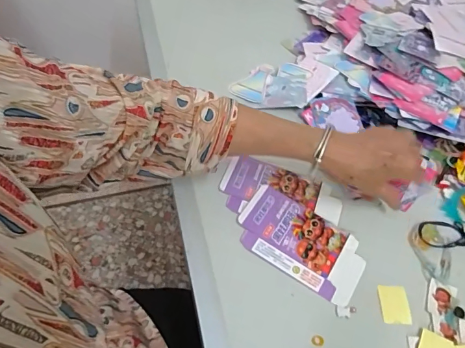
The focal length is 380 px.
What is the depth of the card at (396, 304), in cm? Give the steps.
Edge pixels: (391, 285), (398, 324)
Real size ≈ 4.2 cm
Size in the image = √((398 − 391)² + (324 − 285)²) = 40 px
Depth = focal length × real size / size in the image = 380 × 4.2 / 40 = 39.9 cm
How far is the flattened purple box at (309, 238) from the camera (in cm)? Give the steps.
Edge pixels: (243, 209), (359, 279)
Real size ≈ 15.7 cm
Size in the image = √((359 − 243)² + (279 − 209)²) = 135 px
Depth = focal length × real size / size in the image = 380 × 15.7 / 135 = 44.2 cm
